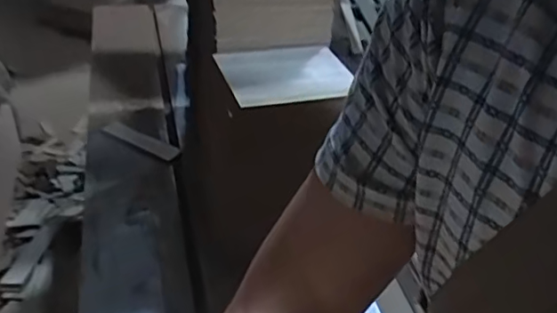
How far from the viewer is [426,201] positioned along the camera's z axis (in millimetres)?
298

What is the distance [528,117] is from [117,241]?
0.67 m

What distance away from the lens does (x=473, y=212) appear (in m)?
0.27

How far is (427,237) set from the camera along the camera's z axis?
1.013 feet

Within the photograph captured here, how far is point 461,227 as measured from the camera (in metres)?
0.28

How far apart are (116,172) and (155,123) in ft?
0.67

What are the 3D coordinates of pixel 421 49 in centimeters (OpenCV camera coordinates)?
(7.0, -5.3, 28.1)

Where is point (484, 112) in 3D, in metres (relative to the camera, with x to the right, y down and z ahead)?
(0.092, -0.020, 0.255)

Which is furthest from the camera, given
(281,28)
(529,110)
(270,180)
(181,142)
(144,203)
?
(181,142)

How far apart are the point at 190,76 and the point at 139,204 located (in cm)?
37.0

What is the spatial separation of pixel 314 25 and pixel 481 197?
1.833ft

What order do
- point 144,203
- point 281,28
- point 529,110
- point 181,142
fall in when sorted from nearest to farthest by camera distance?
point 529,110
point 281,28
point 144,203
point 181,142

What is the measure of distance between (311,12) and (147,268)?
16.21 inches

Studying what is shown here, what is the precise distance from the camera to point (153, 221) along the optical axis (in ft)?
2.84

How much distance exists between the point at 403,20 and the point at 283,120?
0.36m

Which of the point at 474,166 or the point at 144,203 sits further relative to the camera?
the point at 144,203

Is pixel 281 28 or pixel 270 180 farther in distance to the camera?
pixel 281 28

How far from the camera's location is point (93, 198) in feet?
2.88

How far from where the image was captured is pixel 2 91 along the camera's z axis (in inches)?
104.15

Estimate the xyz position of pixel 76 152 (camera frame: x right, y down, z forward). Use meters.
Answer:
(-0.750, -0.015, 2.119)

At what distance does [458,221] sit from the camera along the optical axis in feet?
0.92

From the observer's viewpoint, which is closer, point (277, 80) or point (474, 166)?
point (474, 166)

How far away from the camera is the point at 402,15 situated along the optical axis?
298mm
